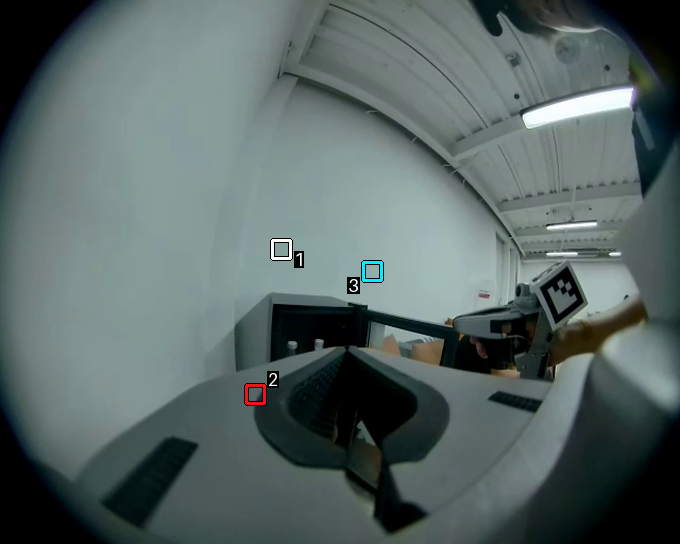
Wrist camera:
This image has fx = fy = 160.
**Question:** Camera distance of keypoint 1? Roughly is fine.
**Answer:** 0.88 metres

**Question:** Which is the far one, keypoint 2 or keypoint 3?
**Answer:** keypoint 3

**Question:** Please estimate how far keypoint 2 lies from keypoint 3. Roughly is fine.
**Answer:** 1.13 metres

